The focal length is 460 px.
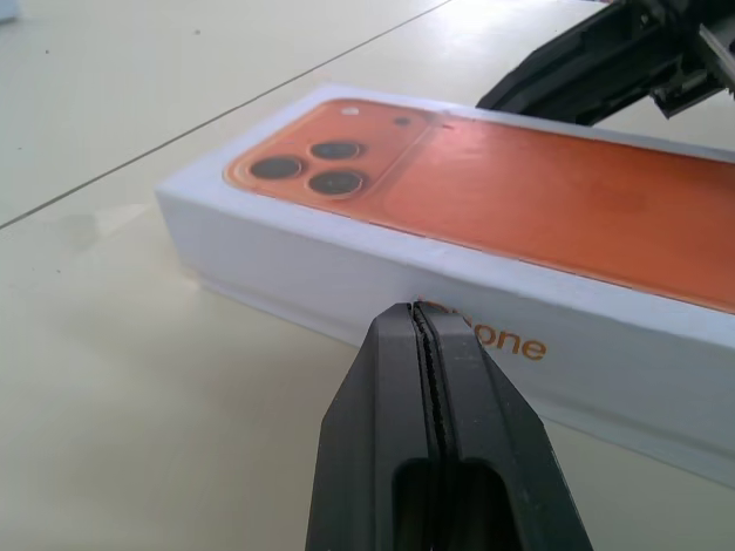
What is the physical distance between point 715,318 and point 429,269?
55mm

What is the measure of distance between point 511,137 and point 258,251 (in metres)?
0.09

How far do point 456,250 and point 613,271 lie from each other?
1.30 inches

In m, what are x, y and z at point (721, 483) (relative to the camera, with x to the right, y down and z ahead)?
(0.082, 0.048, 0.105)

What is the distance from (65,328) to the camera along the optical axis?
0.442 ft

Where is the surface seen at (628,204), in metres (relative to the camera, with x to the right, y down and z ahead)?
(0.068, -0.019, 0.119)

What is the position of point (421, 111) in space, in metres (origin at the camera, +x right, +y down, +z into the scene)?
(0.020, -0.060, 0.168)

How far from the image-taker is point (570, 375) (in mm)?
100

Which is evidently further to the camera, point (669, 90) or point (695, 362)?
point (669, 90)

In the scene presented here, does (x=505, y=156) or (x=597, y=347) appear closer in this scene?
(x=597, y=347)

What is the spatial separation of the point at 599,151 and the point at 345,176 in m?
0.08

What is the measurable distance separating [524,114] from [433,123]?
40mm

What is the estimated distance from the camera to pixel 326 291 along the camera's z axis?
12.0 cm

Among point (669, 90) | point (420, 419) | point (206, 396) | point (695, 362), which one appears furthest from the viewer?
point (669, 90)

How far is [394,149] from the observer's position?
14.4cm

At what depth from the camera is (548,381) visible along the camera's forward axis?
4.08 inches

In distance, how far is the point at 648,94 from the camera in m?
0.17

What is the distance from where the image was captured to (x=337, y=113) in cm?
16.7

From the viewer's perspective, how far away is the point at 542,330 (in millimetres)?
95

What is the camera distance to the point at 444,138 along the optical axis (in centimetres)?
15.0

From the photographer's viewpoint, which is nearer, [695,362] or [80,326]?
[695,362]

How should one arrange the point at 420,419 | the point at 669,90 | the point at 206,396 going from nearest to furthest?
the point at 420,419
the point at 206,396
the point at 669,90
